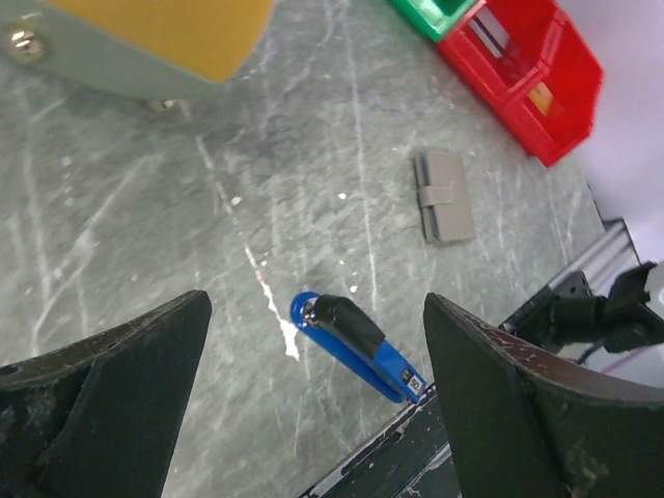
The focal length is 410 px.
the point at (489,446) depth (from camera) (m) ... 0.097
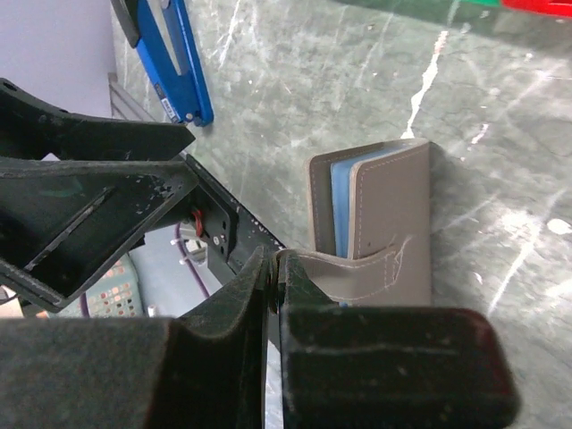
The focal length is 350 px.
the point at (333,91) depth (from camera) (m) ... 0.225
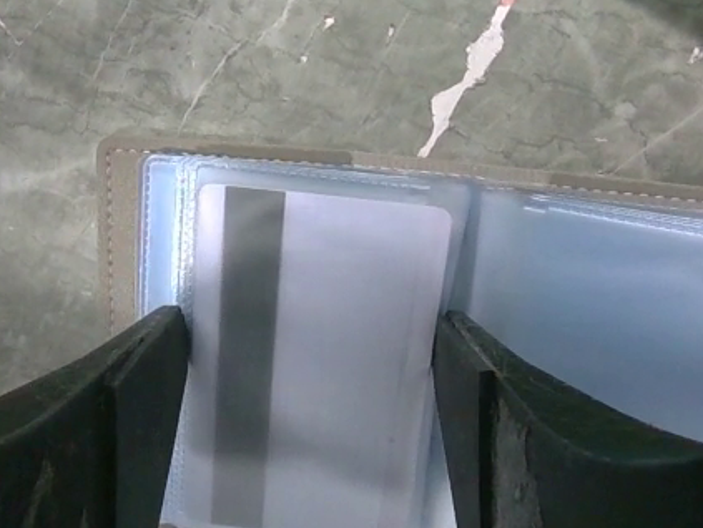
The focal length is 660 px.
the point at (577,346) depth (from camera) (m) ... 0.143
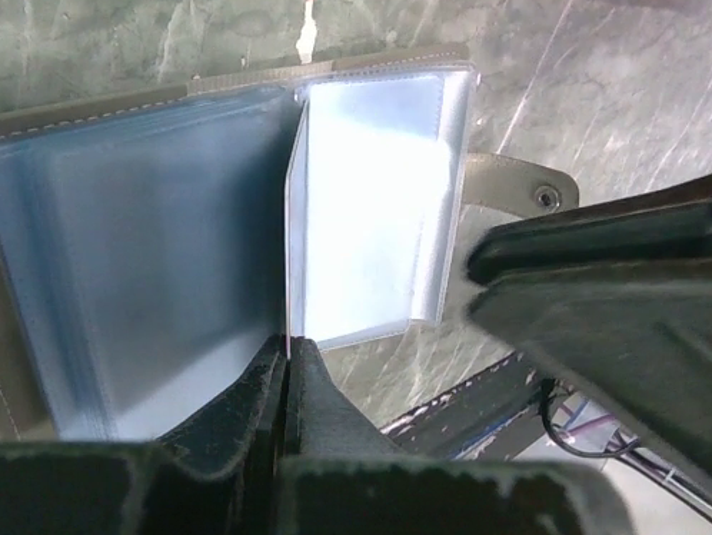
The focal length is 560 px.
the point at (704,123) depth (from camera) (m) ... 0.433
